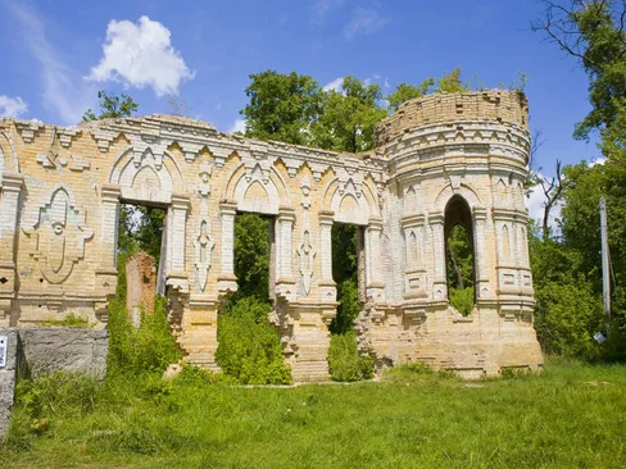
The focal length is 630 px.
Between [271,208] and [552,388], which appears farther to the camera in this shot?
[271,208]

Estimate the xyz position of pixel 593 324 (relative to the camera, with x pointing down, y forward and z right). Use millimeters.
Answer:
(2808, 20049, 8697)

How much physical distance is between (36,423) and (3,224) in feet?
19.7

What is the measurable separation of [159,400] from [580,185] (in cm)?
1930

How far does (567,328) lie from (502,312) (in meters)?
6.99

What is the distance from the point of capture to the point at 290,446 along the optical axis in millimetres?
6920

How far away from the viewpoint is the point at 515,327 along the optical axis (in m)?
14.6

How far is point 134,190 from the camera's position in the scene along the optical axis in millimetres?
13065

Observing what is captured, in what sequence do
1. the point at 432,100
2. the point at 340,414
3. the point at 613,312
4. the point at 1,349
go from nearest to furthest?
1. the point at 1,349
2. the point at 340,414
3. the point at 432,100
4. the point at 613,312

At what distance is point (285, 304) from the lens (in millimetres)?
14332

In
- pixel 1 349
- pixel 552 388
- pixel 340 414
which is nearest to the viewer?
pixel 1 349

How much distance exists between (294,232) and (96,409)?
780 centimetres

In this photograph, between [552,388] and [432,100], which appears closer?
[552,388]

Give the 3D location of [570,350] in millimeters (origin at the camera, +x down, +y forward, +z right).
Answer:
(3634, 20182, 8044)

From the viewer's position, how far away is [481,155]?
15237mm

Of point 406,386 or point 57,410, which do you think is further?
point 406,386

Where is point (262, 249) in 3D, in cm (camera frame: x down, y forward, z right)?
(58, 2474, -199)

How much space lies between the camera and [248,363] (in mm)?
13572

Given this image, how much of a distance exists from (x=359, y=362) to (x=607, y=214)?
1193 cm

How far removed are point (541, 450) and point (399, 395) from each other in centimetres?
446

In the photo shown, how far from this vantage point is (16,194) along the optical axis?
1183cm

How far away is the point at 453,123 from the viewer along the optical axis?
15259mm

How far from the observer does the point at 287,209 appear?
48.3 feet
